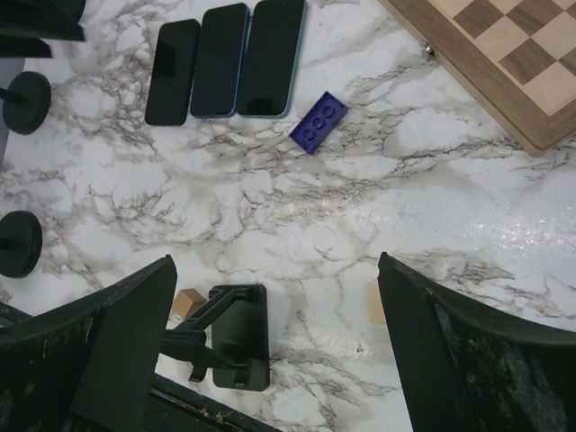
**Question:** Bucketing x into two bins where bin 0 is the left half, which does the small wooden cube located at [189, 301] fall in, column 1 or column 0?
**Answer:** column 0

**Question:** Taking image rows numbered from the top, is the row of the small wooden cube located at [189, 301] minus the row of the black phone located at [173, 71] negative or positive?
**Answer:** positive

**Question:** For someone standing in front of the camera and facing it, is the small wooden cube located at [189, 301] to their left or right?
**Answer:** right

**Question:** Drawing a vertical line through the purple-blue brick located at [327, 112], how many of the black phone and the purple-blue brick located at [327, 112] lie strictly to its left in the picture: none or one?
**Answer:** one

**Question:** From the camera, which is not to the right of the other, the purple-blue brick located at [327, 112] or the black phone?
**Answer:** the black phone

